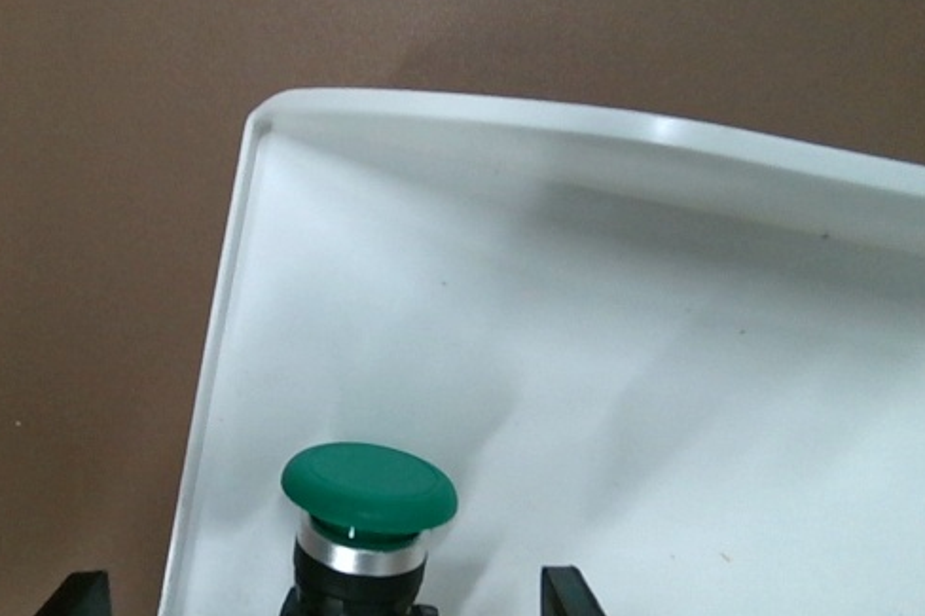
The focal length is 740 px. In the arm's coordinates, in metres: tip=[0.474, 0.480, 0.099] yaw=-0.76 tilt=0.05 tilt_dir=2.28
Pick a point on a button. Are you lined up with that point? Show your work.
Button: pixel (366, 512)
Spot straight below the gripper: (325, 582)
Offset right in the picture ≈ 0.010 m
Offset up in the picture ≈ 0.022 m
Picture right, in the arm's axes = (cos(yaw), sin(yaw)) = (cos(-0.76), sin(-0.76)) = (0.725, -0.689)
Picture up, in the arm's axes = (-sin(yaw), cos(yaw)) = (0.689, 0.725)
Move = offset right × picture right + offset up × picture up = 0.010 × (0.725, -0.689) + 0.022 × (0.689, 0.725) = (0.022, 0.009) m
Target = tip + move = (0.474, 0.480) + (0.022, 0.009) = (0.496, 0.489) m
Distance to move = √(0.022² + 0.009²) = 0.024 m
Lined up (within 0.02 m)? 0.024 ≥ 0.02, so no
